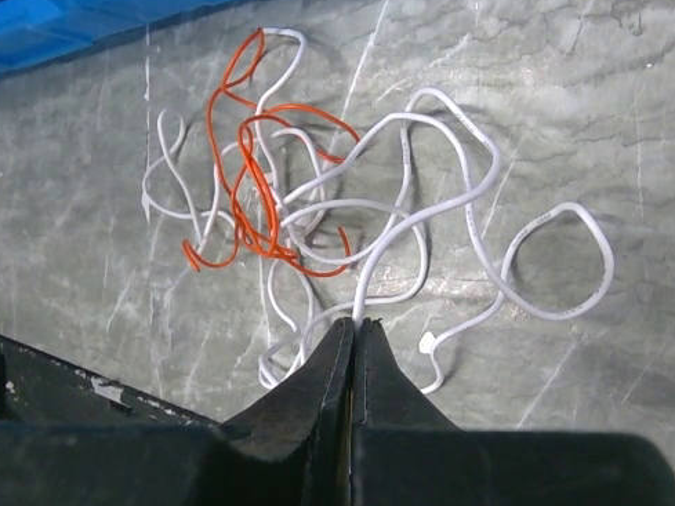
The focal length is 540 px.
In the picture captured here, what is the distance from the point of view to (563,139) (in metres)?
0.185

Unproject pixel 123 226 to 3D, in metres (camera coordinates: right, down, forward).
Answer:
(-0.122, -0.015, 0.321)

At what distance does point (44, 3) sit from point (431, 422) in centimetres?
25.3

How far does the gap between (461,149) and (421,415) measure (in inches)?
5.67

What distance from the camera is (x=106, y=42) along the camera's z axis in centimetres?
30.9

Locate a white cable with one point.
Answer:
[471,197]

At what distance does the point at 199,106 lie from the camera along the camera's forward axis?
27.7 centimetres

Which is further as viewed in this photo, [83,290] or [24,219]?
[24,219]

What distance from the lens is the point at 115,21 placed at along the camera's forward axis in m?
0.252

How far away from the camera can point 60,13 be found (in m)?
0.239

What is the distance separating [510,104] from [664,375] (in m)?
0.109

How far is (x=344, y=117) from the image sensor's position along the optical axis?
0.762 ft

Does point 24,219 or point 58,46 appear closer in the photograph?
point 58,46

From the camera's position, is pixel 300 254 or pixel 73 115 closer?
pixel 300 254

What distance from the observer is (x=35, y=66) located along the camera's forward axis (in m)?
0.348

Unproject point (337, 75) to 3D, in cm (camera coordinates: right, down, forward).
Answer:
(0.0, -7.5, 23.2)

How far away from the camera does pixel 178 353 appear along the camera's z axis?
309 millimetres

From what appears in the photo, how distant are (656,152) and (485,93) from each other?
6.3 centimetres
